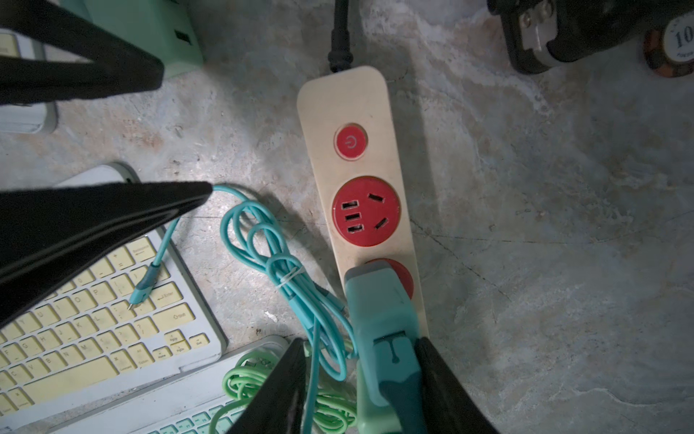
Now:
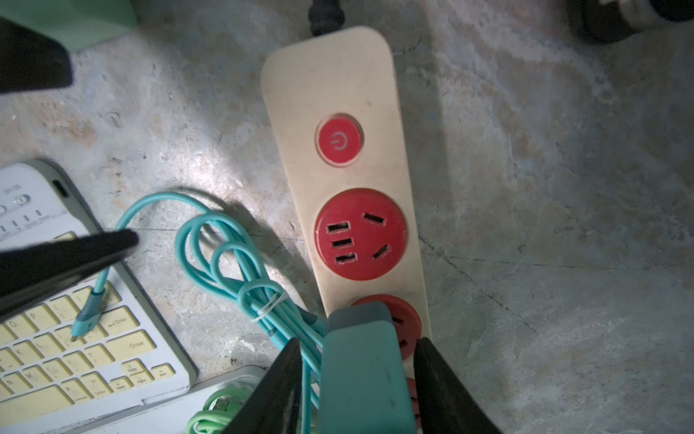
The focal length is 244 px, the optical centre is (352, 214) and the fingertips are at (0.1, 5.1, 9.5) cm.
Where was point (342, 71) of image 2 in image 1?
[352, 95]
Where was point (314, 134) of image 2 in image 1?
[333, 137]
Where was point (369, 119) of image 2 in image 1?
[371, 126]
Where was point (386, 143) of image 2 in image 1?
[383, 143]
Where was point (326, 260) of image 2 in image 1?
[341, 231]
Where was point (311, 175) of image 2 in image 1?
[330, 167]
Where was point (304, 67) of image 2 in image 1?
[327, 93]
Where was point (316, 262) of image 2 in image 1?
[333, 233]
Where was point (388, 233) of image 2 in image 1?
[386, 208]
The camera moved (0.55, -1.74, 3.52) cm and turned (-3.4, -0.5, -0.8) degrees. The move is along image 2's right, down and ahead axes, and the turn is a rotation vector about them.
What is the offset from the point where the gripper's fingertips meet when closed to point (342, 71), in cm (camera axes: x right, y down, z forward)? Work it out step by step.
Same point in image 1: (352, 95)
Lens distortion: small
Corrected for the turn = (352, 95) rotated by (3.4, 0.5, 0.8) degrees = (356, 77)
Parallax in x = 356 - 342 = 14 px
Pixels from centre = 356 - 352 = 4 px
Depth = (focal length * move right - pixels from centre * move ahead) / parallax = (244 * 0.55 - 4 * 3.52) / 14 = (134.2 - 14.08) / 14 = 120.12 / 14 = 8.6 cm
Right of the camera ~ -0.4 cm
Down from the camera ~ -4.7 cm
Offset = (right, down, depth) - fingertips = (-0.4, -4.7, 8.6) - (0.1, 5.1, 9.5) = (-0.5, -9.8, -0.9) cm
Between the fingers? no
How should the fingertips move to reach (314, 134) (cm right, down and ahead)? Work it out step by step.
Same point in image 1: (333, 137)
Lens distortion: small
Corrected for the turn = (333, 137) rotated by (3.4, 0.5, 0.8) degrees = (336, 121)
Parallax in x = 336 - 314 = 22 px
Pixels from centre = 336 - 352 = -16 px
Depth = (focal length * move right - pixels from centre * move ahead) / parallax = (244 * 0.55 - (-16) * 3.52) / 22 = (134.2 - (-56.32)) / 22 = 190.52 / 22 = 8.7 cm
Right of the camera ~ -1.4 cm
Down from the camera ~ -2.6 cm
Offset = (right, down, depth) - fingertips = (-1.4, -2.6, 8.7) - (0.1, 5.1, 9.5) = (-1.5, -7.7, -0.8) cm
Between the fingers? no
